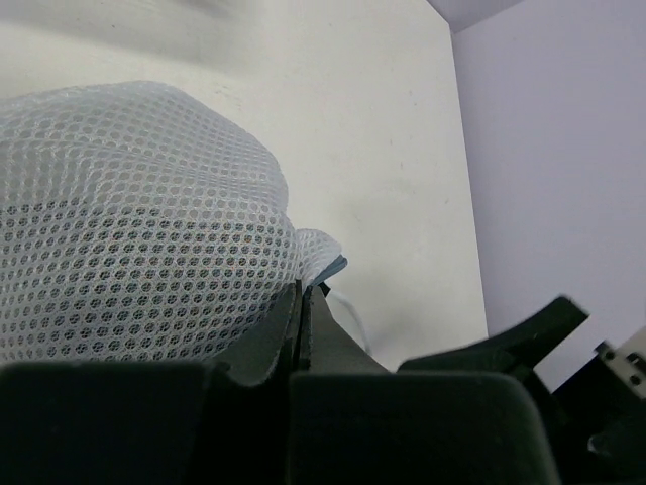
**Question:** camera to the spot at pixel (331, 182) distance pls
Tell me briefly.
**Answer:** Estimated at 41.8 centimeters.

**Question:** camera to the spot at pixel (593, 112) distance pls
Tell me briefly.
**Answer:** Estimated at 66.5 centimeters.

**Question:** camera to the spot at pixel (383, 385) distance pls
Tell me briefly.
**Answer:** Estimated at 3.2 centimeters.

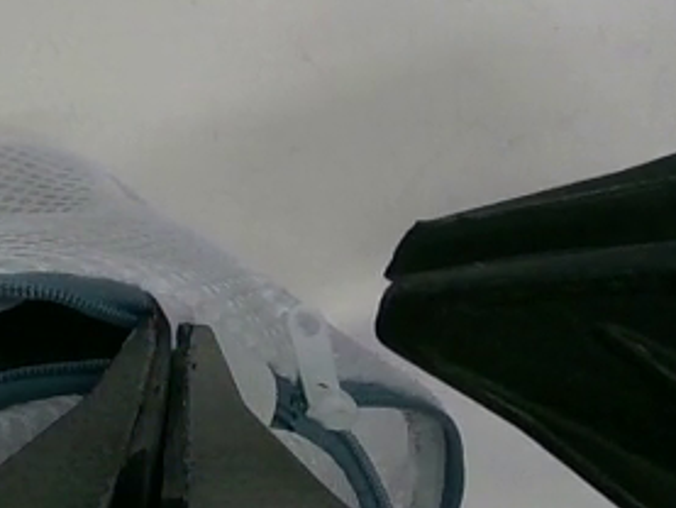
**Question:** camera to the spot at pixel (303, 13) distance pls
Tell me briefly.
**Answer:** Estimated at 38.7 centimeters.

**Question:** camera to the spot at pixel (613, 91) distance pls
Tell me briefly.
**Answer:** Estimated at 50.6 centimeters.

**Question:** camera to the spot at pixel (420, 159) distance pls
Tell me briefly.
**Answer:** Estimated at 41.6 centimeters.

